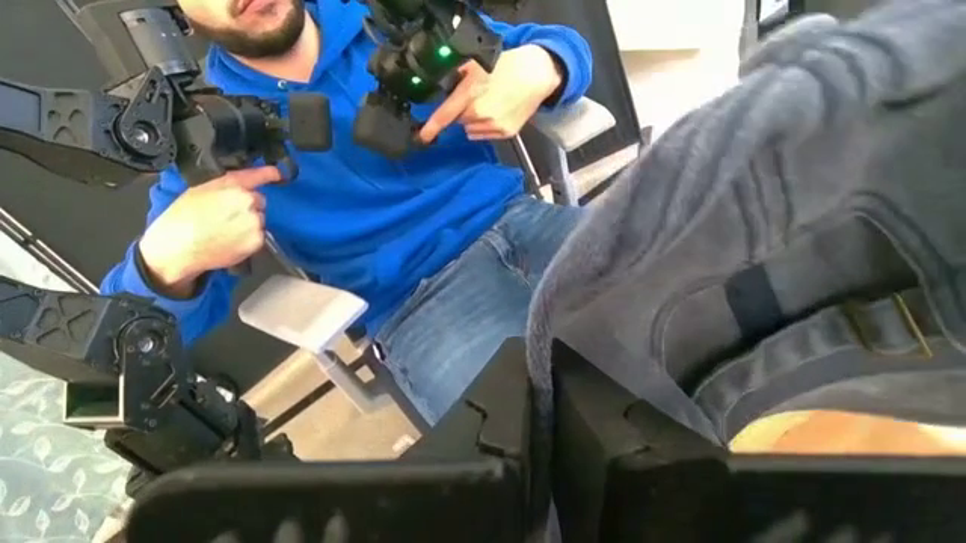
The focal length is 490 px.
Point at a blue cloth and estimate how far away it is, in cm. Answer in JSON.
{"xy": [441, 337], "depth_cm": 71.5}
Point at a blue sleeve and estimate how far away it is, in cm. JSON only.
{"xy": [199, 311], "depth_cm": 54.9}
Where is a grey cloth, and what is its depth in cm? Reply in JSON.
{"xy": [782, 213], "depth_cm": 8.8}
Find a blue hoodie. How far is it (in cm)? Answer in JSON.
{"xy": [373, 217], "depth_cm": 74.2}
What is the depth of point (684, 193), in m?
0.080
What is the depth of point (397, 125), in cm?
52.0
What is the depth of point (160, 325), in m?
0.358
